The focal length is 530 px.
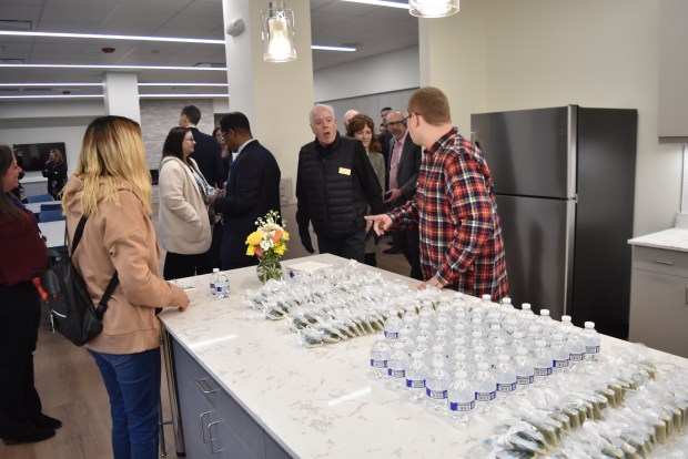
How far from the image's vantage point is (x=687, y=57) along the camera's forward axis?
2973 mm

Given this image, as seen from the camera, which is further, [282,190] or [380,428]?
[282,190]

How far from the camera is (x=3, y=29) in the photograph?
6.19m

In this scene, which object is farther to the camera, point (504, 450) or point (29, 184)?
point (29, 184)

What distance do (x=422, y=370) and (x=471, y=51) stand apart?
3845mm

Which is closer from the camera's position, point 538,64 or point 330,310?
point 330,310

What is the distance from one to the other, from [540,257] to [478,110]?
1624 millimetres

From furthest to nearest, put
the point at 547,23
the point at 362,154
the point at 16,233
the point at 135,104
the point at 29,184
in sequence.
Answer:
the point at 29,184 > the point at 135,104 > the point at 547,23 > the point at 362,154 > the point at 16,233

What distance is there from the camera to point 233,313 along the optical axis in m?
2.12

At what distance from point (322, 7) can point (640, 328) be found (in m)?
4.54

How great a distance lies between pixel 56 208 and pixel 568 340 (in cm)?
629

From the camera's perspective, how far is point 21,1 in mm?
5117

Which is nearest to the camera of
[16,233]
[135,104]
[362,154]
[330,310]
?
[330,310]

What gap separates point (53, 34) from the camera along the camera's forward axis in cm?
669

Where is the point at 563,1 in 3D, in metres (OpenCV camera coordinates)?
(1.62, -1.69, 3.96)

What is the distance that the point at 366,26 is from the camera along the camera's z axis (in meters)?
7.01

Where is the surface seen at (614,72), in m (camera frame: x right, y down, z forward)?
(1.87, -1.08, 3.69)

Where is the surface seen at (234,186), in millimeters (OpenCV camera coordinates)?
(-679, -265, 3318)

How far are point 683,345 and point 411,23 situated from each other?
533 cm

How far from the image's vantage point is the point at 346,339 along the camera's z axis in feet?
5.84

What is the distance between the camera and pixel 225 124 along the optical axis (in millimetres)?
3332

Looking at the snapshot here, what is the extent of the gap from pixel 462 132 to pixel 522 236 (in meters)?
1.28

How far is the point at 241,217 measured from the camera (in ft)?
11.0
